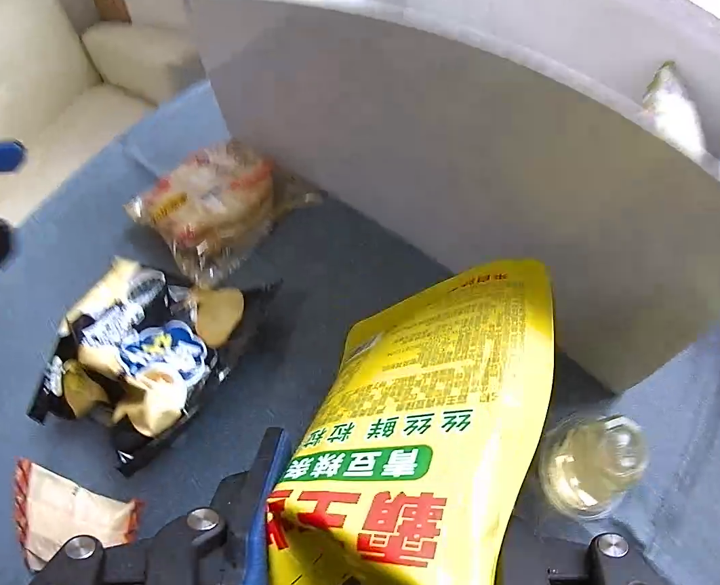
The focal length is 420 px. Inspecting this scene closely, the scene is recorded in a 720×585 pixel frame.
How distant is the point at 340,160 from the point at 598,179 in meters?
0.138

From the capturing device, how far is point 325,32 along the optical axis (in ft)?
0.496

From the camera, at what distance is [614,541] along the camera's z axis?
2.45 inches

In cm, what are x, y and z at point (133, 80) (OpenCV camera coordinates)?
(-54.0, -53.6, 81.6)

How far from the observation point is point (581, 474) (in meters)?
0.151

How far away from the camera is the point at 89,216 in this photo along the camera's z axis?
0.839 ft

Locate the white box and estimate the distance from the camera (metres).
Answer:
(486, 150), 0.144 metres

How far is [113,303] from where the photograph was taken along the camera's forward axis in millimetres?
175

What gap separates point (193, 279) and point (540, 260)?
17.2cm

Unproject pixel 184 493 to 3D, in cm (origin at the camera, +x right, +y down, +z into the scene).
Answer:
(-7.7, 8.8, 15.7)

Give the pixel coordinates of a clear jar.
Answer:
(594, 465)

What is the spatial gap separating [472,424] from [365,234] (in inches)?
6.22

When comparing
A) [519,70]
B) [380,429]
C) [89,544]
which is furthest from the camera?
[519,70]

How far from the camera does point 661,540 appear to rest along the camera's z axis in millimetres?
128

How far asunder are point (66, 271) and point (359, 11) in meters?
0.238

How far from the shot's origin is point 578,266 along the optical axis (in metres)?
0.149

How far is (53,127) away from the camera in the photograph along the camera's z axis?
85.2 centimetres

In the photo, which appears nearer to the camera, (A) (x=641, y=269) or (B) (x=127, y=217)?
(A) (x=641, y=269)

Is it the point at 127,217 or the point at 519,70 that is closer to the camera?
the point at 519,70

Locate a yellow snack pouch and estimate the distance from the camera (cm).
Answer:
[432,428], 8.2 cm
